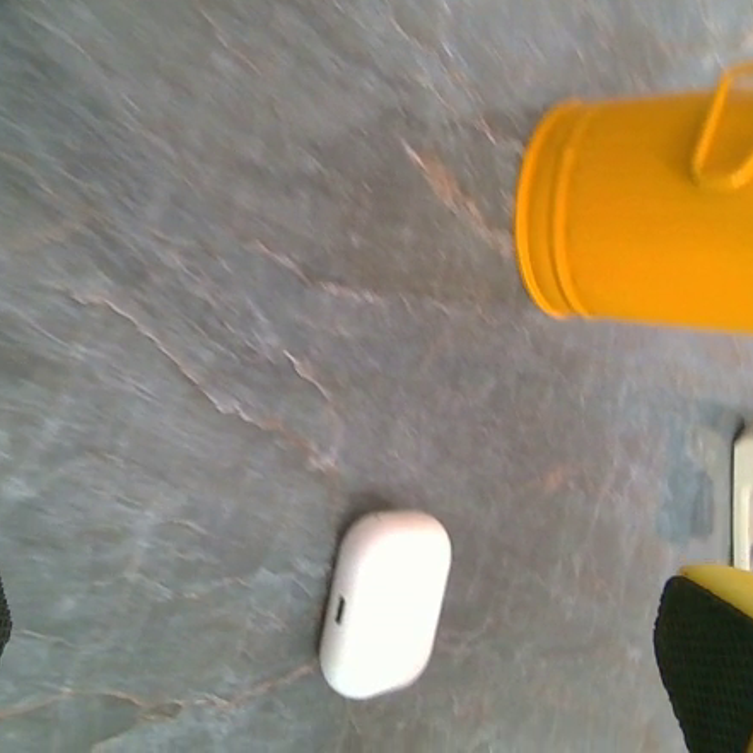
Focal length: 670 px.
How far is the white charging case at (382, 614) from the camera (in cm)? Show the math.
Real size ≈ 5.9 cm
Opposite edges: (366, 697), (403, 511)
Size in pixels = √((403 − 366)² + (697 − 511)²) = 190 px
Distance = focal length × real size ÷ size in pixels = 670 × 5.9 ÷ 190 = 20.8 cm
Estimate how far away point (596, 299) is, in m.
0.259
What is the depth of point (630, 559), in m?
0.409
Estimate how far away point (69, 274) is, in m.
0.145
